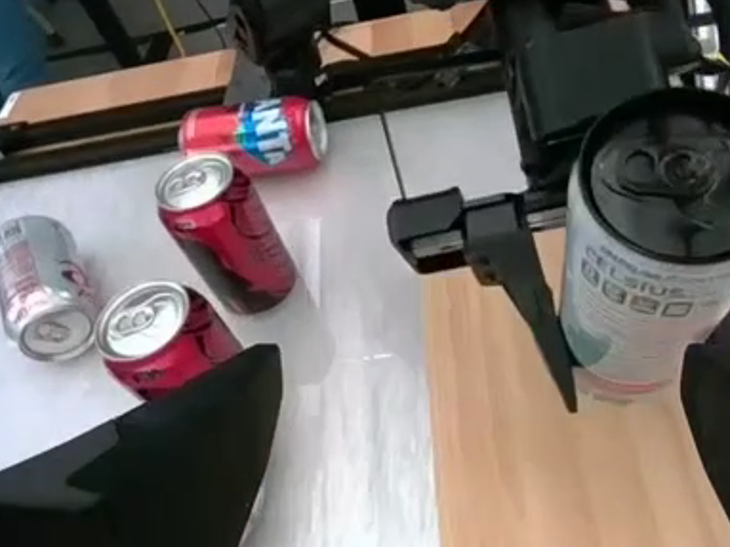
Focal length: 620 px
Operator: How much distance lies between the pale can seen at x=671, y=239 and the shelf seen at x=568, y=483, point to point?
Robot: Approximately 21 cm
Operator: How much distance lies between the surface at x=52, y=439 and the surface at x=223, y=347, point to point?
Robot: Approximately 19 cm
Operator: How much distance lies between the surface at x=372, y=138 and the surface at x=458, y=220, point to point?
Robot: Approximately 34 cm
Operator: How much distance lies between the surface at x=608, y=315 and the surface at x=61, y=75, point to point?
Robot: Approximately 273 cm
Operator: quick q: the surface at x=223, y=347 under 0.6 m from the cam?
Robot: Yep
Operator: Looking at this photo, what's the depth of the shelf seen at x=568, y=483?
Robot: Approximately 32 cm
